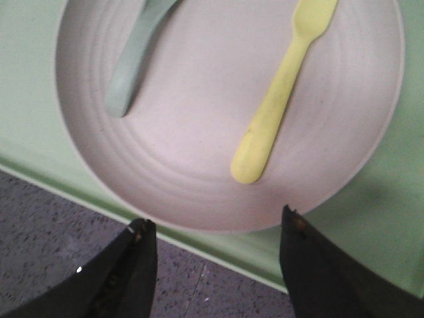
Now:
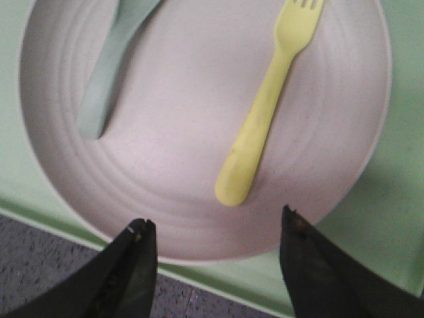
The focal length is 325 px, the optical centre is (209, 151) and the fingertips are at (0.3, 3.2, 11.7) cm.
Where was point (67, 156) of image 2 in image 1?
[94, 130]
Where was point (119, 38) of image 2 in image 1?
[147, 22]
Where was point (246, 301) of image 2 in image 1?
[257, 276]
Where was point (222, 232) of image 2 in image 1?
[235, 206]
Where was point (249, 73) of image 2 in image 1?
[267, 58]
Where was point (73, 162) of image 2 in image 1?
[99, 136]
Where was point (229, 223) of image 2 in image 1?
[243, 199]
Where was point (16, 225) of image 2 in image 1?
[43, 195]
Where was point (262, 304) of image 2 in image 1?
[272, 280]
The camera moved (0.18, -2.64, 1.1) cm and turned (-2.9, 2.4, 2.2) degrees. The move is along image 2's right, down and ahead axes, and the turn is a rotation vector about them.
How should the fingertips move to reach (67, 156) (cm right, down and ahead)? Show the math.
In image 1: (94, 130)
Lens distortion: small
Without the rotation = (94, 130) rotated by (2.9, -2.4, -2.2) degrees = (77, 118)
Shift in y = 118 − 156 = -38 px
Pixels from centre = 118 − 151 = -33 px
Depth = (focal length × move down − pixels from centre × move ahead) / shift = (325 × (-2.64) − (-33) × 1.1) / (-38) = (-858 − (-36.3)) / (-38) = -821.7 / (-38) = 21.6 cm
Right of the camera = (x − centre x) × depth / focal length = (67 − 209) × 21.6 / 325 = -9.4 cm
Down from the camera = (y − centre y) × depth / focal length = (156 − 151) × 21.6 / 325 = 0.3 cm
From the fingertips = (right, down, depth) − fingertips = (-9.4, 0.3, 21.6) − (0.3, 3.2, 11.7) = (-9.7, -2.9, 9.9) cm
Is that point where the fingertips would close? no
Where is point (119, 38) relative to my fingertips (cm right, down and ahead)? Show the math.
In image 1: (147, 22)
Lens distortion: small
Without the rotation = (147, 22) rotated by (2.9, -2.4, -2.2) degrees = (126, 4)
Shift in y = 4 − 38 = -34 px
Pixels from centre = 4 − 151 = -147 px
Depth = (focal length × move down − pixels from centre × move ahead) / shift = (325 × (-2.64) − (-147) × 1.1) / (-34) = (-858 − (-161.7)) / (-34) = -696.3 / (-34) = 20.5 cm
Right of the camera = (x − centre x) × depth / focal length = (119 − 209) × 20.5 / 325 = -5.7 cm
Down from the camera = (y − centre y) × depth / focal length = (38 − 151) × 20.5 / 325 = -7.1 cm
From the fingertips = (right, down, depth) − fingertips = (-5.7, -7.1, 20.5) − (0.3, 3.2, 11.7) = (-6.0, -10.3, 8.8) cm
Is that point where the fingertips would close? no
